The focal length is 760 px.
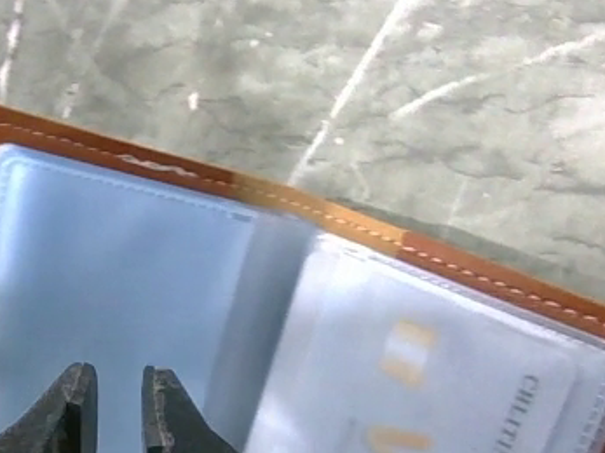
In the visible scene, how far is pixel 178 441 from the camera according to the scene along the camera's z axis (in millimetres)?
98

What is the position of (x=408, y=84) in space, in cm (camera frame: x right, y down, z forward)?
(1.9, -2.7, 15.6)

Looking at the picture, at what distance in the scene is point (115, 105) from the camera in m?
0.203

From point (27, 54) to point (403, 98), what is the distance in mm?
129

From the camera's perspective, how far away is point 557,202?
0.458ft

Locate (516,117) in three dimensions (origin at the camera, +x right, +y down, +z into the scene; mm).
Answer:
(36, -19, 145)

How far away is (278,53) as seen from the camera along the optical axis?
175 millimetres

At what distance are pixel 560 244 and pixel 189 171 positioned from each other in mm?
68

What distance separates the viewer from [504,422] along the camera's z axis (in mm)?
136

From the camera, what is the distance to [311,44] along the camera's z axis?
0.169 metres

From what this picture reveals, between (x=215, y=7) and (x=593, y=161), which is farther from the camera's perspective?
(x=215, y=7)

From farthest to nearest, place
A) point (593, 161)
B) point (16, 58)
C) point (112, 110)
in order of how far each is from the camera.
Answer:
1. point (16, 58)
2. point (112, 110)
3. point (593, 161)

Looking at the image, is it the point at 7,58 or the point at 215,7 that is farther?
the point at 7,58

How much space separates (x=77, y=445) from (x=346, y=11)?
0.340ft

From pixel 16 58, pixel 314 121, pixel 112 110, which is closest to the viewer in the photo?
pixel 314 121

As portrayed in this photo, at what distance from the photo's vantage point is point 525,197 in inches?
5.61

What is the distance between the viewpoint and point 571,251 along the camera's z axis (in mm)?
138

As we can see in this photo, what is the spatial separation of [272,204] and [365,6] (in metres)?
0.044

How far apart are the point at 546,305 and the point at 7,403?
10.5 centimetres

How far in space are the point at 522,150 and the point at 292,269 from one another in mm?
46

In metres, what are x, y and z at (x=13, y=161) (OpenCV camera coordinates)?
(-0.057, -0.013, 0.143)

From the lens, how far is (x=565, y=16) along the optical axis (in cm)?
14.1

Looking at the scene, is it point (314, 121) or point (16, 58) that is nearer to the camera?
point (314, 121)
